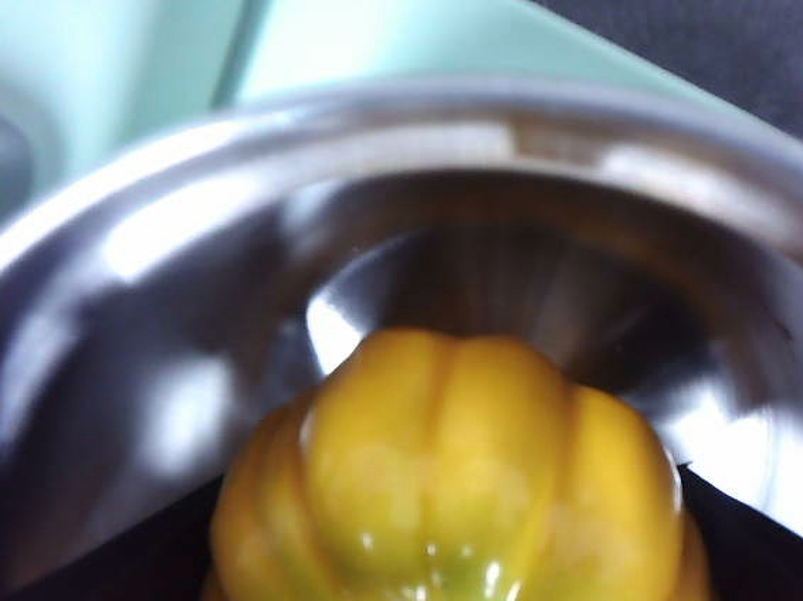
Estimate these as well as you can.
camera range to the pumpkin at (457, 525) = 73 mm
